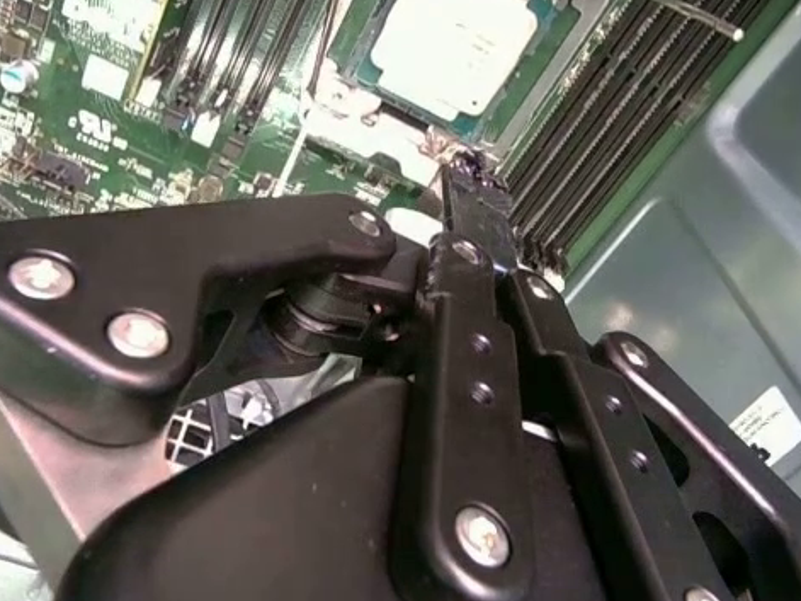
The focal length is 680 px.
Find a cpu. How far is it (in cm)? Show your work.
Position in the image: (458, 26)
Edge pixels: (394, 1), (513, 71)
Span in the image = √((513 − 394)² + (71 − 1)²) = 138 px
Real span ≈ 4.3 cm
Distance from the camera = focal length × real span / span in the image = 680 × 4.3 / 138 = 21.2 cm
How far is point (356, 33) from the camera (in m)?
0.215
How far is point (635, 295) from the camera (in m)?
0.231
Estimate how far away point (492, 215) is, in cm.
15.2
